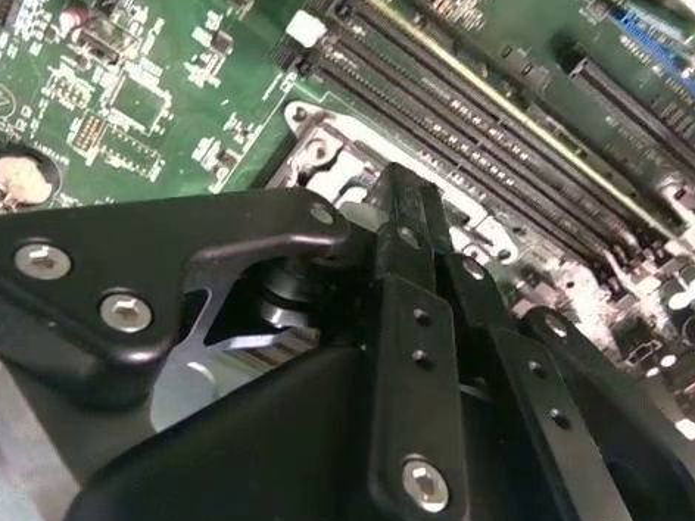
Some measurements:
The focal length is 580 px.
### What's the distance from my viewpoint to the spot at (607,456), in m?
0.096 m

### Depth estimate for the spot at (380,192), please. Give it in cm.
15.0 cm

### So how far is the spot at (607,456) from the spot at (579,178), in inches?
5.0 in

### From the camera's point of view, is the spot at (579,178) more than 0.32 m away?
Nope

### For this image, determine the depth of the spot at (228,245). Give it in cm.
9.2 cm

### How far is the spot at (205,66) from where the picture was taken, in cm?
18.8 cm

